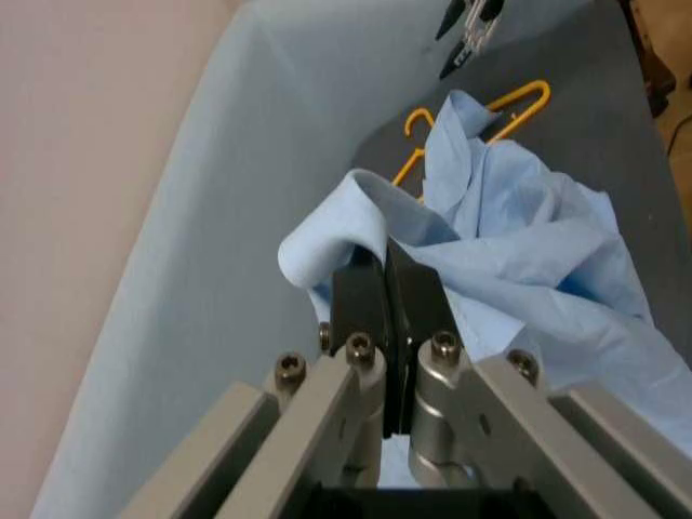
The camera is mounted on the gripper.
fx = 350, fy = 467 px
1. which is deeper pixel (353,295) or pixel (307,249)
pixel (307,249)
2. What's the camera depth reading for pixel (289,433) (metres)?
0.069 metres
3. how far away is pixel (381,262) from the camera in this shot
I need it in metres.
0.136 metres
